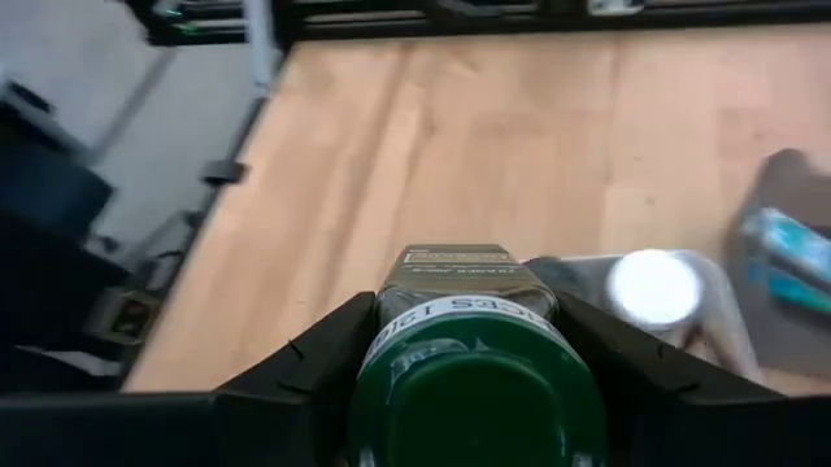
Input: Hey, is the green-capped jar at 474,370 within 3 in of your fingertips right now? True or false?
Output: True.
